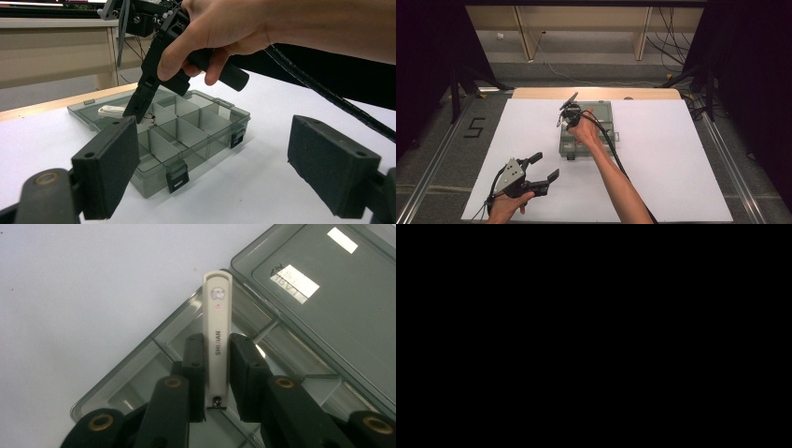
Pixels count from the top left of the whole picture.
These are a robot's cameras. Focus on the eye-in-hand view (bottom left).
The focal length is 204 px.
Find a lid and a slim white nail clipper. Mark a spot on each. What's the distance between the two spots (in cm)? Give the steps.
Lid: pixel (327, 303), depth ≈ 16.5 cm
Slim white nail clipper: pixel (217, 336), depth ≈ 8.8 cm
Offset in the image plane ≈ 10.1 cm
Depth offset = 16.5 − 8.8 = 7.7 cm
Total distance = √(offset in the image plane² + depth offset²) = √(10.1² + 7.7²) = 12.7 cm
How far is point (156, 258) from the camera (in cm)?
18.1
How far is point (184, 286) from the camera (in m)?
0.176
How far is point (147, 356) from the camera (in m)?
0.165
